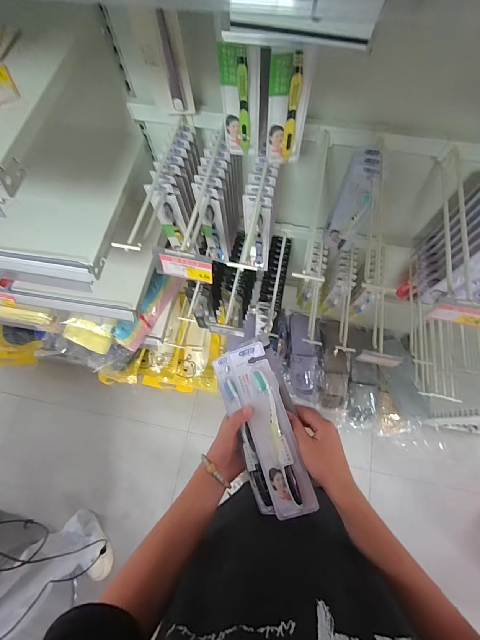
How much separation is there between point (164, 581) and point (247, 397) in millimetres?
241

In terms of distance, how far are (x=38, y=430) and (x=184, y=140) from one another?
64.43 inches

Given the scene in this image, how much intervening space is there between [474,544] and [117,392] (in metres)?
1.627

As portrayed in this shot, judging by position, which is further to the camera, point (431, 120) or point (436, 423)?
point (436, 423)

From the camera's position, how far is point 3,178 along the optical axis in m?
0.320

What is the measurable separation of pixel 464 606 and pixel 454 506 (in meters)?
0.350

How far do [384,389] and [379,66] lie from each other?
3.472ft

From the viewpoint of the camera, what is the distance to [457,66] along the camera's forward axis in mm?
491

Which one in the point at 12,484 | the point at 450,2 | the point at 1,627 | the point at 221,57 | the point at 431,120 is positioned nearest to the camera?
the point at 221,57

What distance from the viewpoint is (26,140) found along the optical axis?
33.8 centimetres

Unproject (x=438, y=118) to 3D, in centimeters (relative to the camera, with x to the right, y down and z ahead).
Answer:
(35.7, -36.3, 54.5)

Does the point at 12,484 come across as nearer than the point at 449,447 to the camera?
No

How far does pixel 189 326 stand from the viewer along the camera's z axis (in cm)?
125.9

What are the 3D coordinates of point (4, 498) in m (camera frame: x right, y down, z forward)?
(-1.117, 0.845, 1.434)

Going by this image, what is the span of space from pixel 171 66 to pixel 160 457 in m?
1.326

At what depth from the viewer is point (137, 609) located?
34.3 cm

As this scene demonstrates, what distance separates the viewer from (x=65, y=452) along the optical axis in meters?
1.551

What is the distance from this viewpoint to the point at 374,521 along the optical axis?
1.202 feet

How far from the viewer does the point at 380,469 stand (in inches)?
51.62

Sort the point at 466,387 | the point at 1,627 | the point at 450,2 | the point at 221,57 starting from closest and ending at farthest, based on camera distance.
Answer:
the point at 221,57 → the point at 450,2 → the point at 1,627 → the point at 466,387

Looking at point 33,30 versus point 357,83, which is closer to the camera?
point 33,30

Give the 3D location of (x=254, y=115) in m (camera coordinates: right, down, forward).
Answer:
(0.018, -0.247, 0.365)

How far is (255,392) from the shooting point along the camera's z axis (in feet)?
1.475
